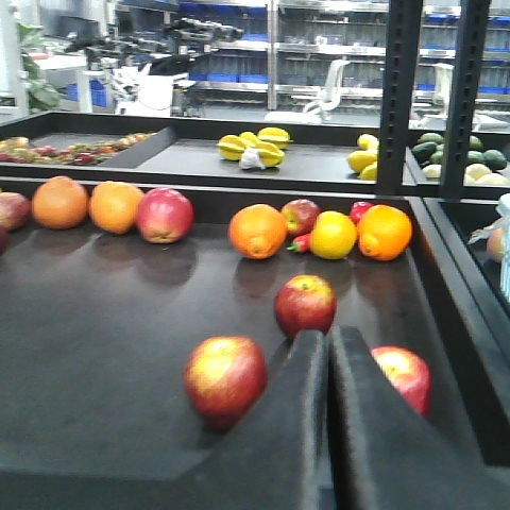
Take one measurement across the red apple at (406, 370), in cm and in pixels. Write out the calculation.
True span ≈ 6.3 cm
Endpoints: (384, 346), (429, 396)
Span in the image = sqrt((429 - 384)^2 + (396 - 346)^2) = 67 px
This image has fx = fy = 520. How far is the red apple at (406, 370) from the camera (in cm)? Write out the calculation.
Distance = focal length * true span / span in the image = 520 * 6.3 / 67 = 48.9 cm
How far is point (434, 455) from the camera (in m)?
0.07
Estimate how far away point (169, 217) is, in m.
0.90
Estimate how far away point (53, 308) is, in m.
0.70
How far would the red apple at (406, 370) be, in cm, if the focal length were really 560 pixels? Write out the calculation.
Distance = focal length * true span / span in the image = 560 * 6.3 / 67 = 52.7 cm
